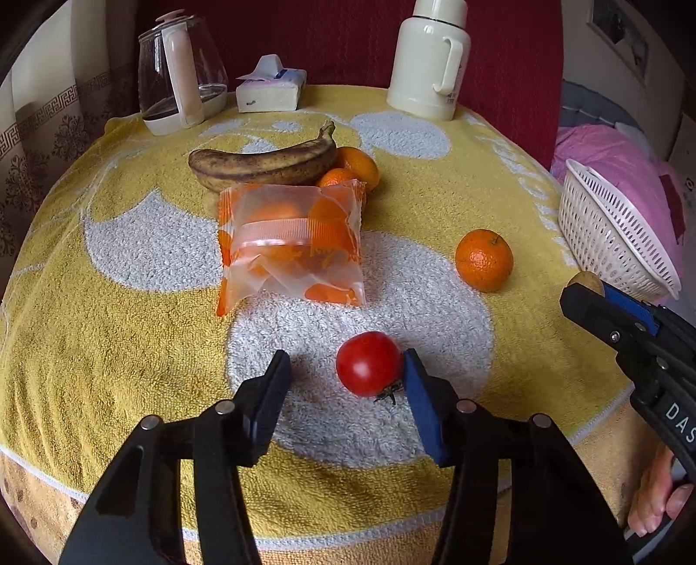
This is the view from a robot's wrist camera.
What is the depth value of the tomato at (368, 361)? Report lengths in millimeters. 105 millimeters
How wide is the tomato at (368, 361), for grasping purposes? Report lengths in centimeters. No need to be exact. 3 centimeters
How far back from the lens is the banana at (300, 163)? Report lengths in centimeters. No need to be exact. 15 centimeters
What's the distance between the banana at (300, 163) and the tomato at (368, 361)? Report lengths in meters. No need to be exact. 0.12 meters
